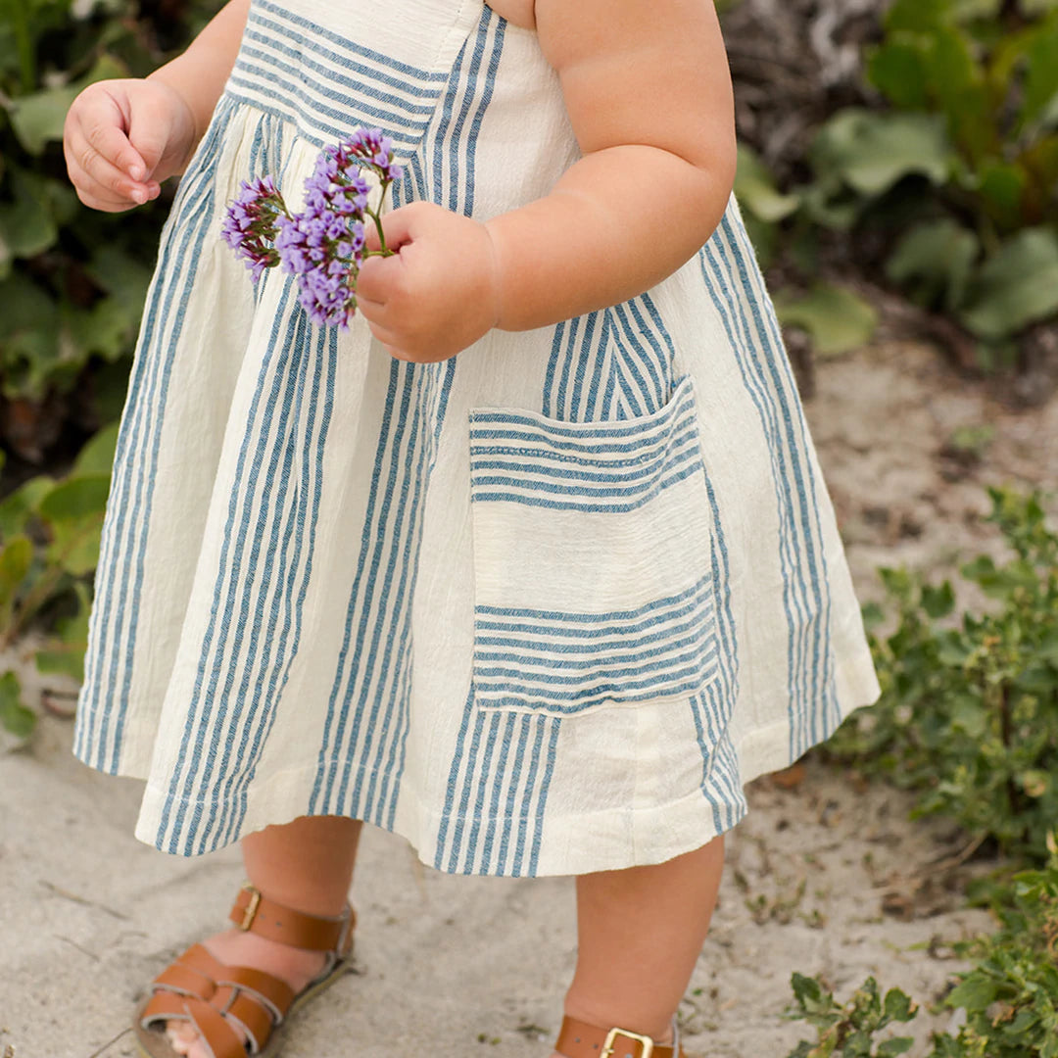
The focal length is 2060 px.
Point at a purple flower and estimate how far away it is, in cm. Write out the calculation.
Pixel: (316, 224)
Edge pixels: (255, 281), (380, 129)
Size in the image = sqrt((380 - 255)^2 + (281 - 129)^2) = 197 px
Physical size ≈ 6.4 cm
Depth = focal length * physical size / size in the image = 2060 * 6.4 / 197 = 66.9 cm
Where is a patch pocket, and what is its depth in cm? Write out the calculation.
Pixel: (591, 558)
Edge pixels: (584, 711), (594, 422)
Size in the image = sqrt((594 - 584)^2 + (711 - 422)^2) = 289 px
Physical size ≈ 11.2 cm
Depth = focal length * physical size / size in the image = 2060 * 11.2 / 289 = 79.8 cm
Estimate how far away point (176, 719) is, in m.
0.796
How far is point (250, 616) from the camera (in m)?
0.791
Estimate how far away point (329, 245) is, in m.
0.670
